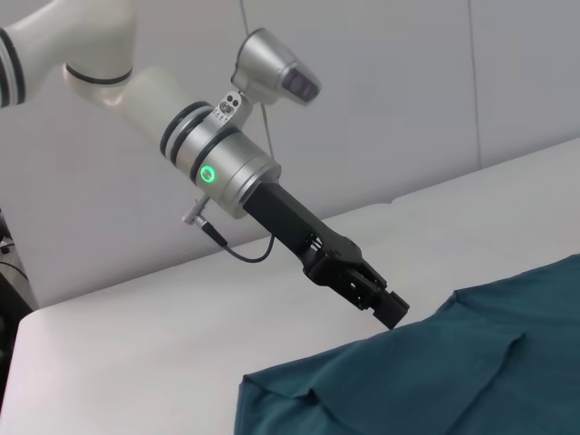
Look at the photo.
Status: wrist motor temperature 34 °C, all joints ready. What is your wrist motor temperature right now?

My wrist motor temperature is 34 °C.

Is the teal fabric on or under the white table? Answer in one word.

On

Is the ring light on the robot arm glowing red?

No, the ring light on the arm is glowing green.

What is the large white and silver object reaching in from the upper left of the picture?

It is a robot arm with a black gripper on its end.

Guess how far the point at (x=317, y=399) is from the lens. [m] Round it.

0.49 metres.

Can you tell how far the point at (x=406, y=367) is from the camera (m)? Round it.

0.50 metres.

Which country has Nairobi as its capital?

Kenya

